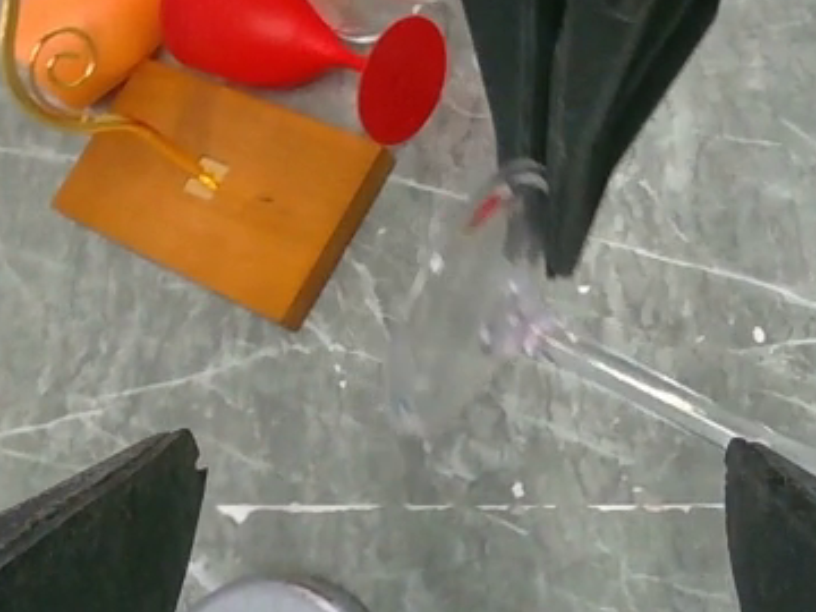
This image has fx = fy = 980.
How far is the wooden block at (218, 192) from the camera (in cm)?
60.6
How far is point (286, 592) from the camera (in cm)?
50.0
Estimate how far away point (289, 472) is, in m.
0.543
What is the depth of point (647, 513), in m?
0.473
